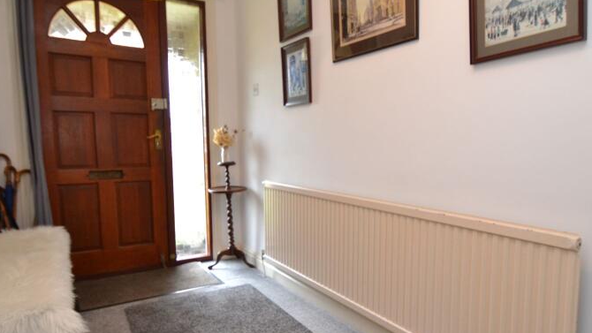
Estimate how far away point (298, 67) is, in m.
2.236
